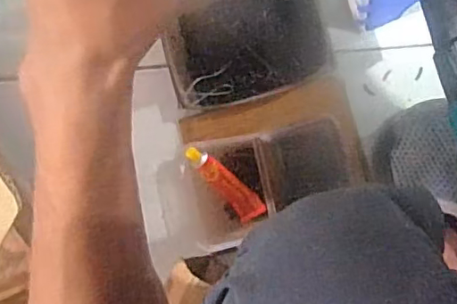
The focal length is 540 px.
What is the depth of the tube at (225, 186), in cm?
60.9
